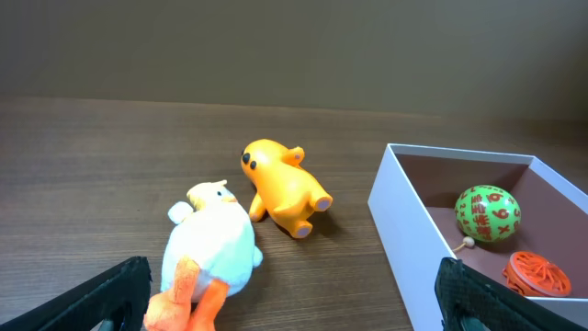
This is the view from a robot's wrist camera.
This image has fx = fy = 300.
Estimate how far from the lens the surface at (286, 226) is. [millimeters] 318
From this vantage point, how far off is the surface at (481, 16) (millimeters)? 577
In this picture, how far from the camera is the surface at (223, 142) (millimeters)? 482
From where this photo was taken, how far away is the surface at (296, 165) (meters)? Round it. 0.36
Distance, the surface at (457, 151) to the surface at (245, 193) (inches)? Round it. 10
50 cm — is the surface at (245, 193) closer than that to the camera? yes
